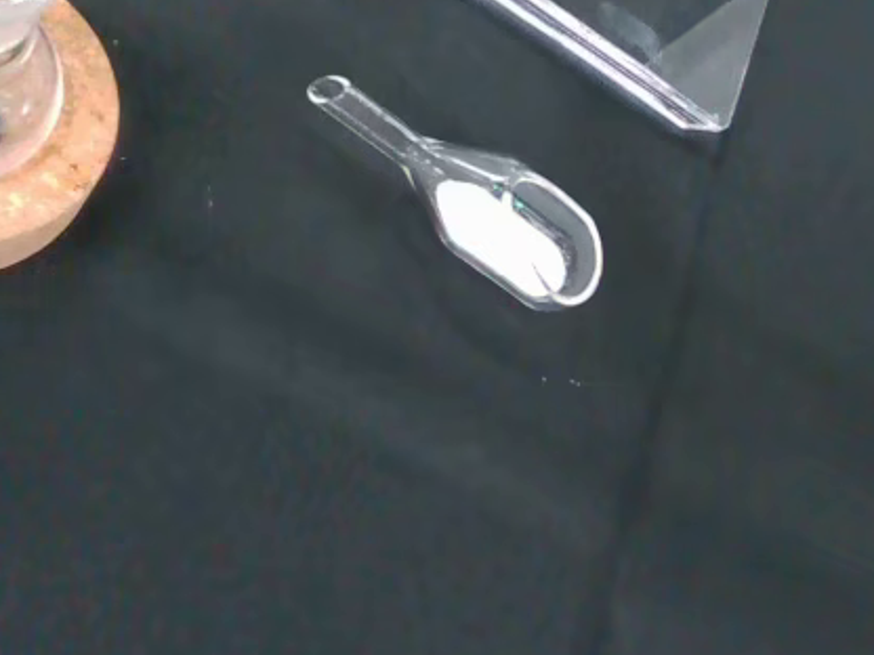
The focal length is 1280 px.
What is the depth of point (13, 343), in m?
0.328
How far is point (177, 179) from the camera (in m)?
0.364
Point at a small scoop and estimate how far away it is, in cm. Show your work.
Pixel: (507, 221)
Endpoints: (314, 85), (597, 285)
Size in pixels = sqrt((597 - 314)**2 + (285 - 85)**2) = 347 px
True size ~ 10.8 cm
Distance = focal length * true size / size in pixels = 1280 * 10.8 / 347 = 39.8 cm
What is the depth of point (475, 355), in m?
0.395
